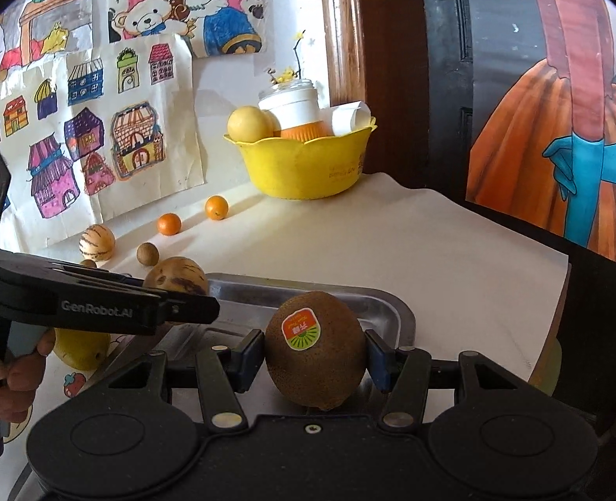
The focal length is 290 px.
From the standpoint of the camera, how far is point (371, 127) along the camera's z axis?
351 millimetres

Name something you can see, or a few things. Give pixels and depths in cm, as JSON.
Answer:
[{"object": "stickered kiwi", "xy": [316, 354], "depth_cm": 11.3}, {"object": "metal tray", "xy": [384, 309], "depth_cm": 19.5}]

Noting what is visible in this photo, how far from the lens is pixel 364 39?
0.372 m

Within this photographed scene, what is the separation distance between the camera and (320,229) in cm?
33.7

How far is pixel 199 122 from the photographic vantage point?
41.0 cm

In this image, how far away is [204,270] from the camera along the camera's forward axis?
0.949ft

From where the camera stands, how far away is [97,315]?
0.317 ft

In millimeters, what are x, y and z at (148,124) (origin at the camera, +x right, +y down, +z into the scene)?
(-232, -186, 352)

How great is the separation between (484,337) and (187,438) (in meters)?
0.207

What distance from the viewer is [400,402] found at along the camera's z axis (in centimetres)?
6.1

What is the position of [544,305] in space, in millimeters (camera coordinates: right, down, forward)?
(212, 46, 194)

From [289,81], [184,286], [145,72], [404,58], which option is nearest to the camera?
[184,286]

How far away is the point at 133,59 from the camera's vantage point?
0.292 metres

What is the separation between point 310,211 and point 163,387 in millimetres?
325

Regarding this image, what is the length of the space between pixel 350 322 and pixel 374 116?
1.409 ft

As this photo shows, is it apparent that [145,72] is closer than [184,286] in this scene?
No

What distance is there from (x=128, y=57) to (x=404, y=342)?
0.469 metres

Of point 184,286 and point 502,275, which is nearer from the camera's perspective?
point 184,286
